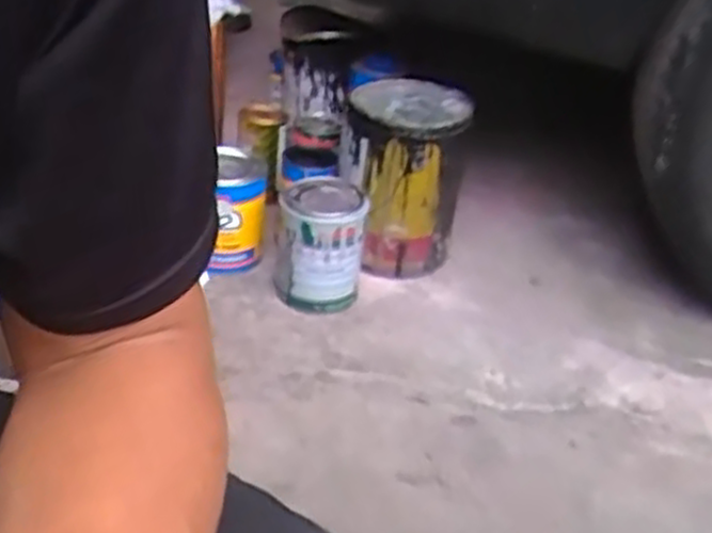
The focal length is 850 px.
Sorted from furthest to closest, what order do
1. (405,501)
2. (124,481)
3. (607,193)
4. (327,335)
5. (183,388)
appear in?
(607,193) → (327,335) → (405,501) → (183,388) → (124,481)

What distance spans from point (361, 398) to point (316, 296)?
151 millimetres

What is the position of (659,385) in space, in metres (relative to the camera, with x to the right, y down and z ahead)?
(0.343, 0.135, 0.976)

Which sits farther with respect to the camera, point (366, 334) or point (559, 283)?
point (559, 283)

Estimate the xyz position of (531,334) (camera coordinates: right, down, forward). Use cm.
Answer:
(20.9, 8.1, 102.7)

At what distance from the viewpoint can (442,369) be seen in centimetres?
96.9

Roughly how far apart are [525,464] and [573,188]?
43.6cm

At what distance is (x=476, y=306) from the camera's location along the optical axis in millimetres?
1068

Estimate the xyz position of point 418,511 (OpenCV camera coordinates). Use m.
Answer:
(0.060, 0.232, 0.811)

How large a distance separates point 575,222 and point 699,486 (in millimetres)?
455

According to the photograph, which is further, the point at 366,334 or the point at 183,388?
the point at 366,334

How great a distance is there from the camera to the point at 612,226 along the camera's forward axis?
1.162m

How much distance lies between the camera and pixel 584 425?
917 millimetres

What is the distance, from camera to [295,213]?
0.990 meters

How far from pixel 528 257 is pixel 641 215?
0.158 metres

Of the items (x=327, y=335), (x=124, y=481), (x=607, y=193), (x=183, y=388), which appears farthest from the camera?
(x=607, y=193)

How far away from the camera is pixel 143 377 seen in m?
0.323

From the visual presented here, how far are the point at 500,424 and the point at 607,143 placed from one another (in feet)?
1.358

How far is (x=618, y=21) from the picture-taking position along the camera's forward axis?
866 mm

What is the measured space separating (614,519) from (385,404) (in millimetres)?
250

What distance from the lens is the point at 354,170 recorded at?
1044 millimetres

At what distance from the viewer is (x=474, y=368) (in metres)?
0.965

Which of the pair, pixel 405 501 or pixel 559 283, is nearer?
pixel 405 501
